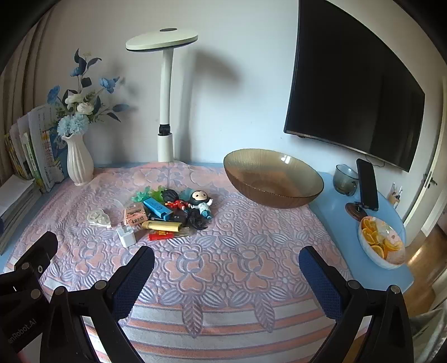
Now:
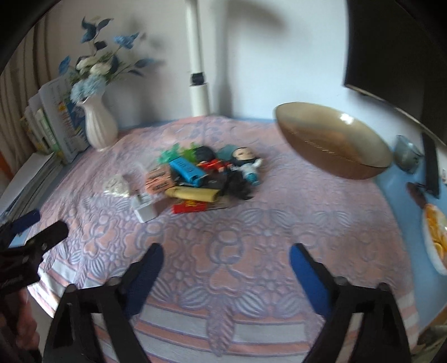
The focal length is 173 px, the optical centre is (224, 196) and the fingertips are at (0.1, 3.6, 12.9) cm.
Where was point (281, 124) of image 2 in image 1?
[227, 171]
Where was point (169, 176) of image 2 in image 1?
[144, 212]
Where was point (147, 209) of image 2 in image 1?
[130, 236]
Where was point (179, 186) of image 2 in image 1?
[152, 220]
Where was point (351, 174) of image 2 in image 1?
[285, 206]
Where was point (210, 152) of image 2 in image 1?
[174, 194]
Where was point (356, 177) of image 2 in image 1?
[290, 207]
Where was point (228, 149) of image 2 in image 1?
[187, 191]
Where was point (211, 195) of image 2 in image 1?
[177, 226]
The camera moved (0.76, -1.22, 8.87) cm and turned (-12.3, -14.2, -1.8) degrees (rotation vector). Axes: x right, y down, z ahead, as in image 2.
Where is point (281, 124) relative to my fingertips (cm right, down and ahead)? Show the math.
Match in image 1: (227, 171)
Lens distortion: too large to triangulate
Estimated depth ≈ 25.2 cm
Right of the camera ≈ 9.2 cm
Down from the camera ≈ -11.8 cm
Offset = (right, down, depth) - fingertips = (9.2, -11.8, 25.2) - (0.1, 3.6, 12.9) = (9.1, -15.4, 12.3) cm
Between the fingers? no
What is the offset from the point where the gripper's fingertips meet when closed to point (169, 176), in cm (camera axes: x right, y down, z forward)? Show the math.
Match in image 1: (144, 212)
Lens distortion: too large to triangulate
Estimated depth ≈ 24.2 cm
Right of the camera ≈ -8.1 cm
Down from the camera ≈ -3.0 cm
Offset = (right, down, depth) - fingertips = (-8.1, -3.0, 24.2) - (0.1, 3.6, 12.9) = (-8.2, -6.6, 11.3) cm
Between the fingers? no
